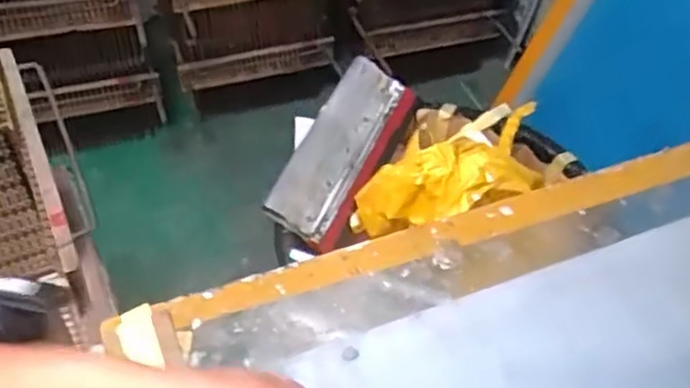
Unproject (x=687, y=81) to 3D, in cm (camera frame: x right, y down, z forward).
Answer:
(81.0, -26.7, 163.3)

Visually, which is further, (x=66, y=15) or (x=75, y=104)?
(x=75, y=104)

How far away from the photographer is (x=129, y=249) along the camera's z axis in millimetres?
1727

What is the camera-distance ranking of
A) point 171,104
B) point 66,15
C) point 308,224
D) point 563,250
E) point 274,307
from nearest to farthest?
point 274,307 < point 563,250 < point 308,224 < point 66,15 < point 171,104

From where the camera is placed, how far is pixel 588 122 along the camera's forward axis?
1.729 meters

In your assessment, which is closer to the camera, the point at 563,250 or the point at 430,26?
the point at 563,250

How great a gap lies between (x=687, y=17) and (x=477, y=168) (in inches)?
37.49

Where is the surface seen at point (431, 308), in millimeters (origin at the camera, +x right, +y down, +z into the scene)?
(70, 92, 556)

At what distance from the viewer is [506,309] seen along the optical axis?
56.0 cm

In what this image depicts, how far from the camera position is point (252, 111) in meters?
2.092

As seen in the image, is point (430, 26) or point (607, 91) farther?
point (430, 26)

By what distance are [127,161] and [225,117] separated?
13.80 inches

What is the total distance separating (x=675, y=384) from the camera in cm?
53.2

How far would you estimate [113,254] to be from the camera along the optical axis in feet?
5.643

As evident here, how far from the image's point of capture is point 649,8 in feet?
5.154

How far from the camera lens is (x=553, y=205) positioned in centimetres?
63.0

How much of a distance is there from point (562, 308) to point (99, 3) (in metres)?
1.340

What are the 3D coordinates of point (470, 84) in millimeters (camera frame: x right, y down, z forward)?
(391, -339, 2144)

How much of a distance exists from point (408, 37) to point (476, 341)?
153.3cm

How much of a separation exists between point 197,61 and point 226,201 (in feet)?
1.284

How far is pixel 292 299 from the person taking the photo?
551 millimetres

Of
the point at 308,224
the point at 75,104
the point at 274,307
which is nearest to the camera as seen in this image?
the point at 274,307

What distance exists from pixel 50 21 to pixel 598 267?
1371mm
